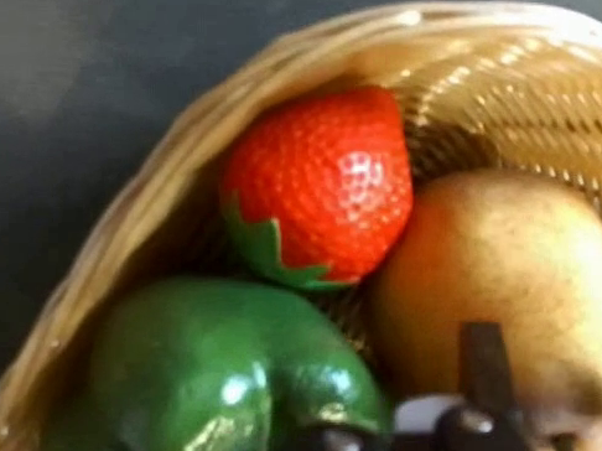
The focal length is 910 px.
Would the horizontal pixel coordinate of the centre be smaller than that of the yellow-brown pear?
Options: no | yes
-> yes
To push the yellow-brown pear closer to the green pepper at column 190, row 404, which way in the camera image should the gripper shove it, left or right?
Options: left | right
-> left
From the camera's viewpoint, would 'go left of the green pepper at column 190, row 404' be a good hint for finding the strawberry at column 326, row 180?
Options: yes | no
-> no
